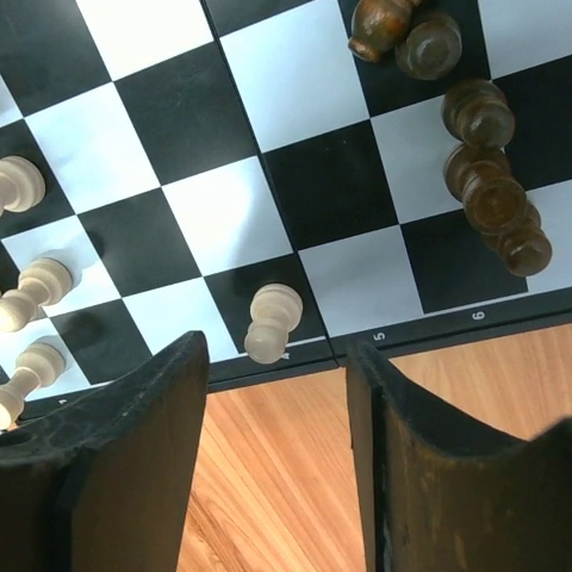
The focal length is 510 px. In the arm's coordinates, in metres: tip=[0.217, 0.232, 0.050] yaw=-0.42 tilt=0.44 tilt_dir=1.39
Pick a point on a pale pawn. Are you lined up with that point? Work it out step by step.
Pale pawn: pixel (272, 319)
Going straight down, the gripper lands at: (274, 344)
Error right in the picture ≈ -0.002 m
Error up in the picture ≈ 0.002 m
Picture right, in the arm's axes = (cos(yaw), sin(yaw)) = (cos(-0.42), sin(-0.42)) = (0.913, -0.408)
Picture up, in the arm's axes = (-sin(yaw), cos(yaw)) = (0.408, 0.913)
Move = error right × picture right + error up × picture up = -0.002 × (0.913, -0.408) + 0.002 × (0.408, 0.913) = (-0.001, 0.003) m
Target = tip + move = (0.217, 0.232) + (-0.001, 0.003) = (0.216, 0.235) m
Distance to move = √((-0.001)² + 0.003²) = 0.003 m
Lined up (within 0.02 m)? 0.003 < 0.02, so yes
